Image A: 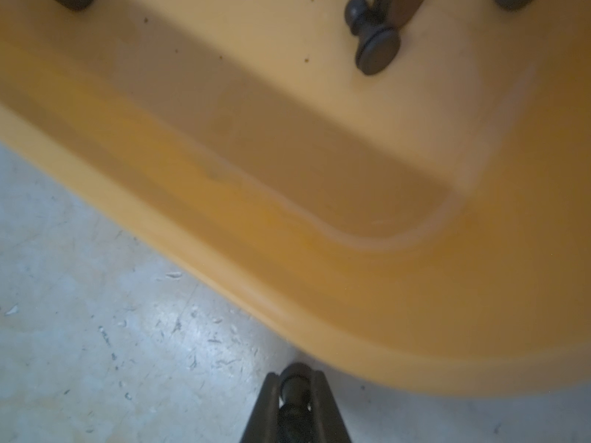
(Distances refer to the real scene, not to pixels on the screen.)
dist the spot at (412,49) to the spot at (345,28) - 2.6 cm
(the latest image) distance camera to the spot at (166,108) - 10.4 cm
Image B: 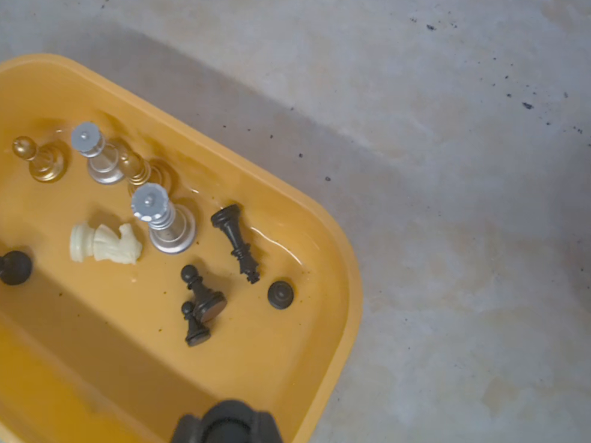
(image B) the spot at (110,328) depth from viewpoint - 24.4 cm
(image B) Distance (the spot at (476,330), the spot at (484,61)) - 16.6 cm
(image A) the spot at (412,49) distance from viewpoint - 9.5 cm
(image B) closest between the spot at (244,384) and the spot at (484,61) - the spot at (244,384)
